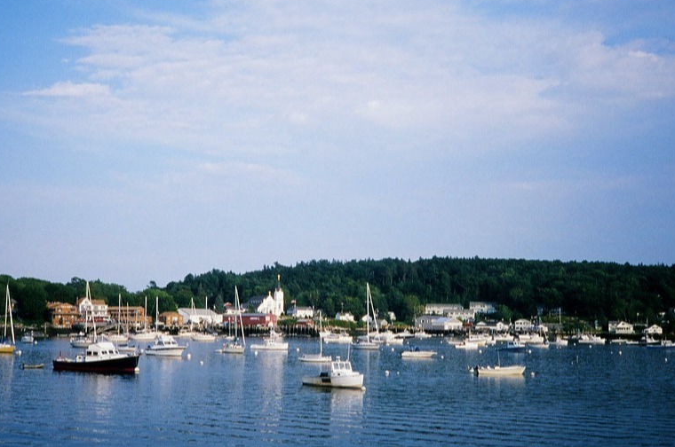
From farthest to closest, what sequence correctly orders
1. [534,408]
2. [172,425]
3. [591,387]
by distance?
[591,387] > [534,408] > [172,425]

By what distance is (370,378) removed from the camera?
6840 cm

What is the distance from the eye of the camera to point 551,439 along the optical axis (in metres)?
35.2

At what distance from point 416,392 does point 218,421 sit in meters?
20.8

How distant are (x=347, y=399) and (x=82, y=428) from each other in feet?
63.2

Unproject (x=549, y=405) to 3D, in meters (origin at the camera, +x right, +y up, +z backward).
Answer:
(13.29, -11.50, -48.53)

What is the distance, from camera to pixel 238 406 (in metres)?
45.4

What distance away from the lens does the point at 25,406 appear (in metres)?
43.1

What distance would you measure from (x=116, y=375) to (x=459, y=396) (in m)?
29.8

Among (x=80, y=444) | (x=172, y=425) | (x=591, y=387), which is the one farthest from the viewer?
(x=591, y=387)

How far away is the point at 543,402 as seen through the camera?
50469 millimetres

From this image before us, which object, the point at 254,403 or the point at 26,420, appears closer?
the point at 26,420

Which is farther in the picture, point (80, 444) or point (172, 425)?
point (172, 425)

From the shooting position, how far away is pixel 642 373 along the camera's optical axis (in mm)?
78317

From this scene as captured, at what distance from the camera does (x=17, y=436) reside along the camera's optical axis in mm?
32796

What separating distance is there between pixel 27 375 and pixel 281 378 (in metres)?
21.4

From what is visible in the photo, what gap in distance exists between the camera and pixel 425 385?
61.9m

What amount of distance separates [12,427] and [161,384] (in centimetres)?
2327

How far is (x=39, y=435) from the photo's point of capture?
33207 millimetres

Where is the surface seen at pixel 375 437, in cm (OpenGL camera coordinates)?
(172, -981, -3488)

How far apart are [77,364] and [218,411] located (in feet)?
93.6

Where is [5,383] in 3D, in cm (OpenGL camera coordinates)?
(-2485, -1203, -5611)
